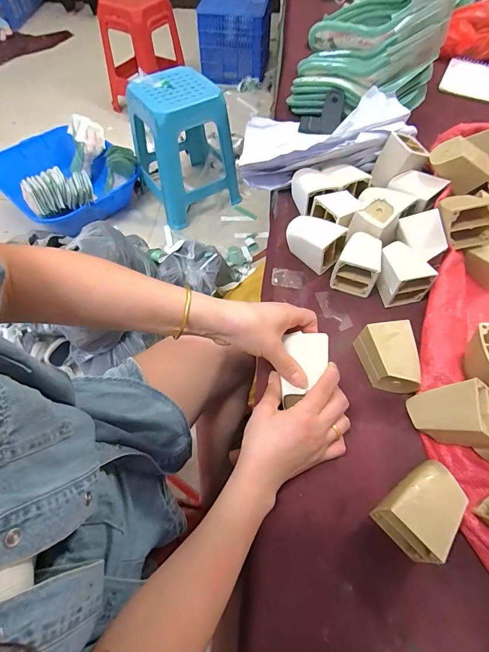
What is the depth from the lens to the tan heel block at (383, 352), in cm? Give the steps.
Edges: (393, 321), (393, 393)
Physical size across the line of sight ~ 8.7 cm
Apparent size = 393 - 321 = 72 px
Focal length ~ 340 px
Distance = focal length * physical size / apparent size = 340 * 8.7 / 72 = 41.1 cm
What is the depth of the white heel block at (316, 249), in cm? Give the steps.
Edges: (285, 230), (341, 252)
Physical size across the line of sight ~ 9.0 cm
Apparent size = sqrt((341 - 285)**2 + (252 - 230)**2) = 60 px
Distance = focal length * physical size / apparent size = 340 * 9.0 / 60 = 51.0 cm
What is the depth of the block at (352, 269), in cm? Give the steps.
Edges: (371, 235), (346, 293)
Physical size across the line of sight ~ 9.1 cm
Apparent size = sqrt((371 - 346)**2 + (293 - 235)**2) = 63 px
Distance = focal length * physical size / apparent size = 340 * 9.1 / 63 = 49.1 cm
